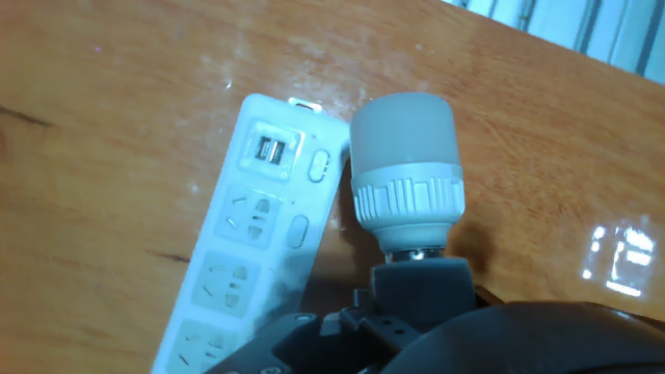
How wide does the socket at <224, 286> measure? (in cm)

Close to 3 centimetres.

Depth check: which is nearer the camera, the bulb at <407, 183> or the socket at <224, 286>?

Closer: the bulb

